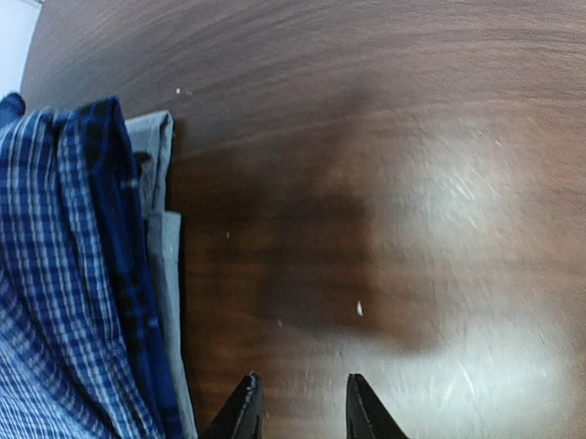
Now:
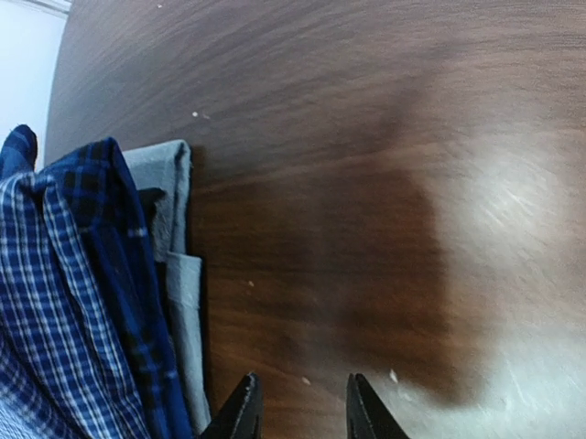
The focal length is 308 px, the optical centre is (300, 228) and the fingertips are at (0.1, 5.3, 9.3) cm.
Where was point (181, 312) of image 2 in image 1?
[161, 265]
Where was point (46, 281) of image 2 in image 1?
[50, 213]
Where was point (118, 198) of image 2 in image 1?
[115, 151]
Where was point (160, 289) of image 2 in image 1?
[145, 240]
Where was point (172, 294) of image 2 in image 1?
[153, 249]
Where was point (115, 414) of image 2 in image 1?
[104, 354]
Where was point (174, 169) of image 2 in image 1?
[158, 137]
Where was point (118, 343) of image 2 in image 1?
[109, 283]
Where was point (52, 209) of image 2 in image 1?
[68, 144]
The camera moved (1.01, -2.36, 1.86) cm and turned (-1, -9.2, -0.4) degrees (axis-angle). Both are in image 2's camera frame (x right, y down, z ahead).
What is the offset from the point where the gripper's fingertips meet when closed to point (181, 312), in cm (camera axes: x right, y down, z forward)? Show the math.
Same point in image 1: (161, 265)
Lens distortion: large, but it mostly cancels out here
Without the rotation = (161, 265) rotated by (1, 9.2, 0.4) degrees = (217, 257)
Disparity in y = 257 − 312 = -55 px
Pixels from centre = 257 − 228 = 29 px
Depth = (focal length × move down − pixels from centre × move ahead) ÷ disparity = (308 × (-2.36) − 29 × 1.86) ÷ (-55) = (-726.88 − 53.94) ÷ (-55) = -780.82 ÷ (-55) = 14.2 cm
Right of the camera ≈ -5.9 cm
Down from the camera ≈ 4.1 cm
From the fingertips = (right, down, depth) − fingertips = (-5.9, 4.1, 14.2) − (0.1, 5.3, 9.3) = (-6.0, -1.2, 4.9) cm
Would closing now pinch that exact spot? no
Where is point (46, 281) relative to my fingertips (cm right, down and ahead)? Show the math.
Same point in image 1: (50, 213)
Lens distortion: too large to triangulate
Depth ≈ 7.3 cm
Right of the camera ≈ -8.0 cm
Down from the camera ≈ 1.6 cm
From the fingertips = (right, down, depth) − fingertips = (-8.0, 1.6, 7.3) − (0.1, 5.3, 9.3) = (-8.1, -3.7, -2.0) cm
Would closing now pinch that exact spot? no
